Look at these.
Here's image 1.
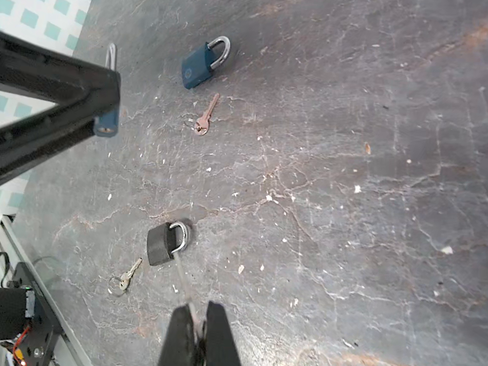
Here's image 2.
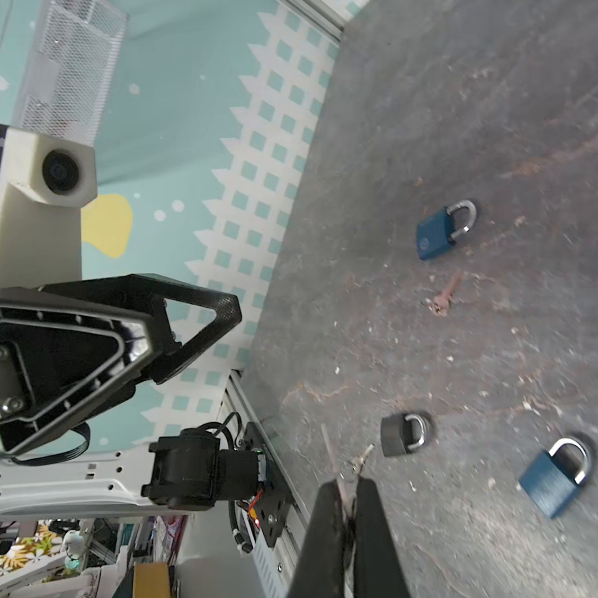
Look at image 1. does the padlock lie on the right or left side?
Left.
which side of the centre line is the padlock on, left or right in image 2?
Right.
